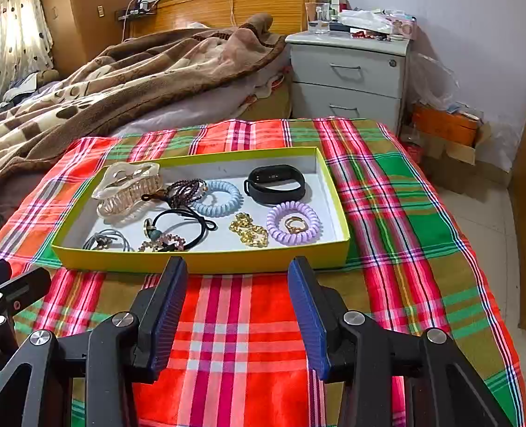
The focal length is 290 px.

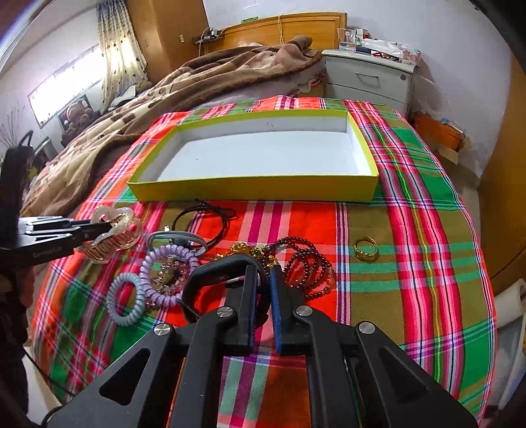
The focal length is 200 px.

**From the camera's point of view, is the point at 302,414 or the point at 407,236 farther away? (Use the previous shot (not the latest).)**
point at 407,236

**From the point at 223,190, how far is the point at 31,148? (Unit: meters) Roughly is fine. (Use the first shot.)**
0.59

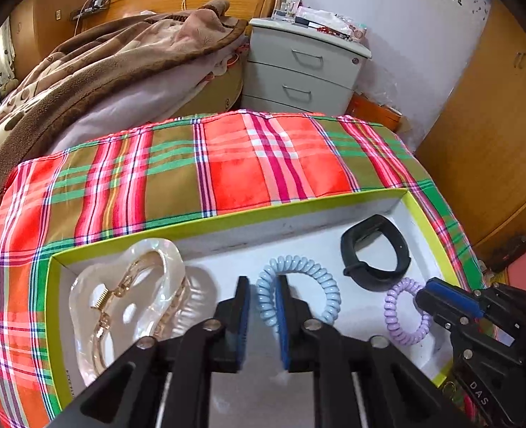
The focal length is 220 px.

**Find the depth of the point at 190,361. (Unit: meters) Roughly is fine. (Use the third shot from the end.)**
0.19

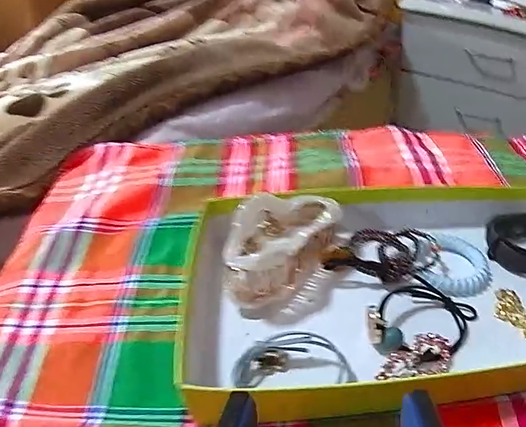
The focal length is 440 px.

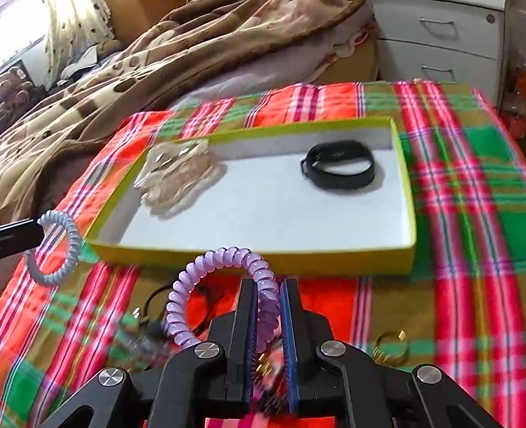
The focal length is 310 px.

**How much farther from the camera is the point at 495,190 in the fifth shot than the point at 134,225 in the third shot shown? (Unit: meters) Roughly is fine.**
0.08

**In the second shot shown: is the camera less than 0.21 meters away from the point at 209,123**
no

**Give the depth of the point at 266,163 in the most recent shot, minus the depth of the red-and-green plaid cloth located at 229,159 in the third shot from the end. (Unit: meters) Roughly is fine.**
0.14

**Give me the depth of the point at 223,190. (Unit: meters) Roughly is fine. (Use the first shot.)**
0.33

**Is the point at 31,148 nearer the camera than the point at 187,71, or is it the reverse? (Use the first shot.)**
point at 31,148

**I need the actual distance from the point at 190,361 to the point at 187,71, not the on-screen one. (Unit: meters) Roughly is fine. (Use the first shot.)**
0.76

